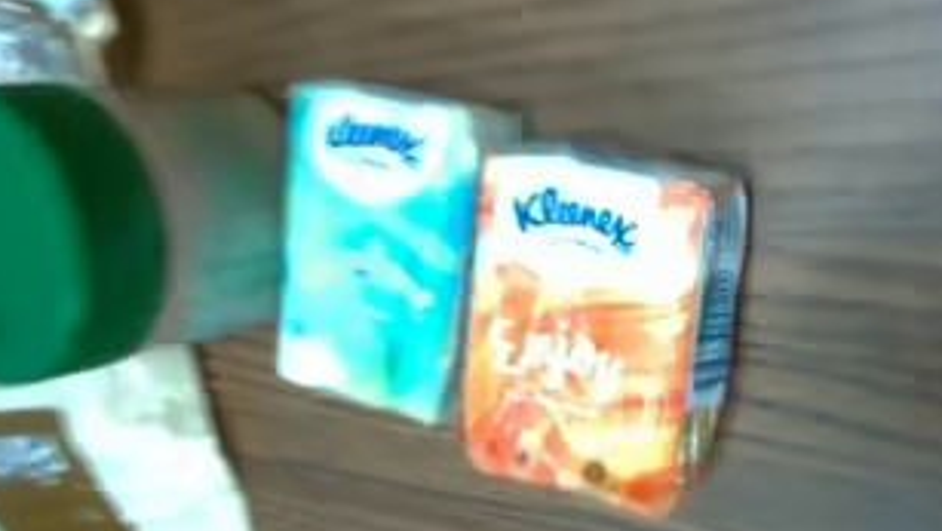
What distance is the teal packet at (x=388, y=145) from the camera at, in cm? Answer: Looks like 22.5 centimeters.
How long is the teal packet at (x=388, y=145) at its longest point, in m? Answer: Looks like 0.075 meters.
